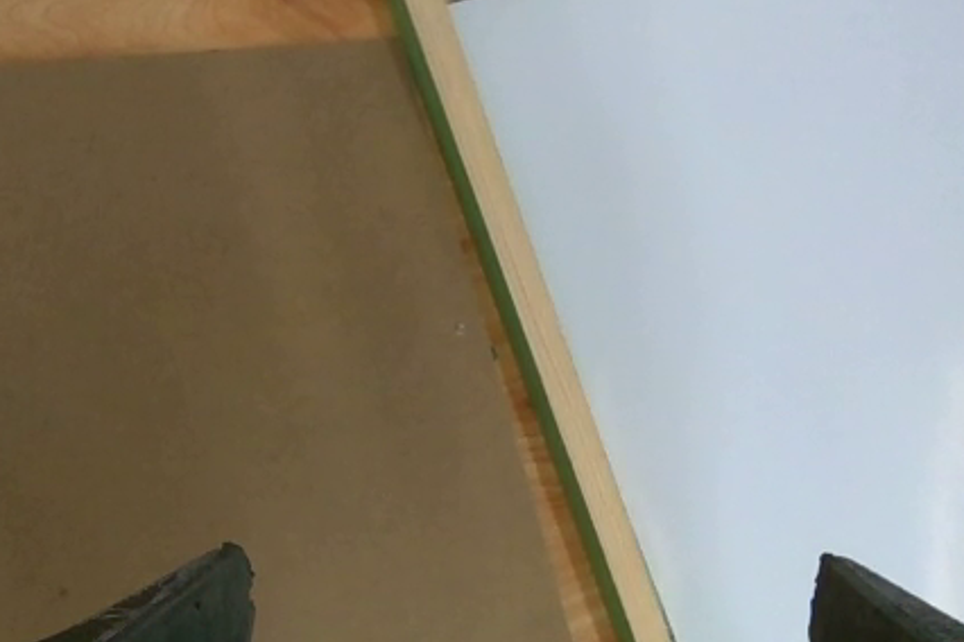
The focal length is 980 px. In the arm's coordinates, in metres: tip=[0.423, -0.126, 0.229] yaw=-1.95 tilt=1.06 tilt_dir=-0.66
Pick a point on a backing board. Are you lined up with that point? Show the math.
Backing board: pixel (12, 358)
Spot straight below the gripper: (256, 558)
Gap right in the image ≈ -0.077 m
Gap up in the image ≈ 0.062 m
Image right, in the arm's axes = (cos(yaw), sin(yaw)) = (cos(-1.95), sin(-1.95)) = (-0.370, -0.929)
Image up, in the arm's axes = (-sin(yaw), cos(yaw)) = (0.929, -0.370)
Move = gap right × image right + gap up × image up = -0.077 × (-0.370, -0.929) + 0.062 × (0.929, -0.370) = (0.086, 0.049) m
New position = tip + move = (0.423, -0.126) + (0.086, 0.049) = (0.509, -0.077) m
Length of the move = √(0.086² + 0.049²) = 0.099 m
Lined up (within 0.02 m)? 0.099 ≥ 0.02, so no
